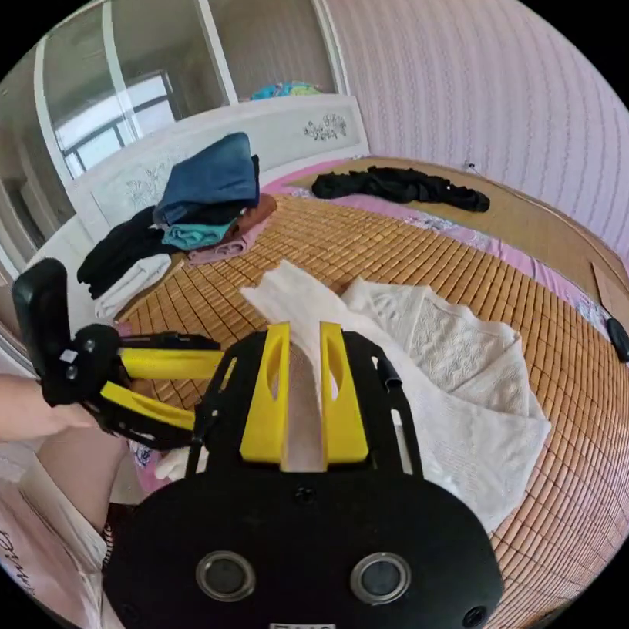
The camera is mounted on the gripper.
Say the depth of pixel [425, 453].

I'd estimate 202 mm.

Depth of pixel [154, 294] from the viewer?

The camera is 542 mm from pixel [154, 294].

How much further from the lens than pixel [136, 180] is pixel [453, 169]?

Pixel [453, 169] sits 407 mm further back.

